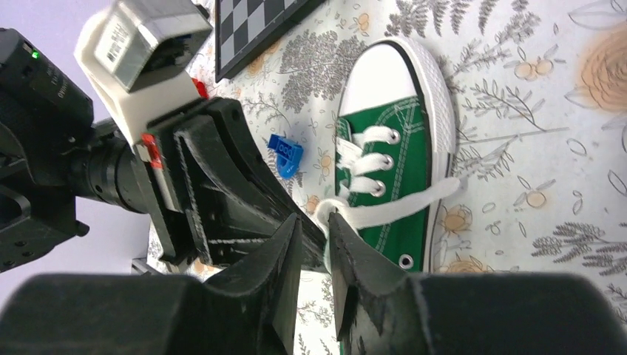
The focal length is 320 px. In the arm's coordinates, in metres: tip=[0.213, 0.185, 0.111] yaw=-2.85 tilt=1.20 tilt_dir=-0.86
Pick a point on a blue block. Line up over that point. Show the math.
Blue block: pixel (285, 157)
Going straight down, the gripper lands at: (377, 221)
Gap right in the image: about -0.140 m
Gap up in the image: about 0.065 m
Image right, in the arm's axes = (cos(yaw), sin(yaw)) = (cos(-2.85), sin(-2.85)) = (-0.958, -0.287)
Image up, in the arm's axes = (-sin(yaw), cos(yaw)) = (0.287, -0.958)
Move = gap right * image right + gap up * image up = -0.140 * (-0.958, -0.287) + 0.065 * (0.287, -0.958) = (0.153, -0.022) m
Goal = tip + move = (0.213, 0.185) + (0.153, -0.022) = (0.366, 0.163) m
Distance to move = sqrt(0.153^2 + (-0.022)^2) = 0.155 m
Lined up to begin with (within 0.02 m)? 0.155 >= 0.02, so no
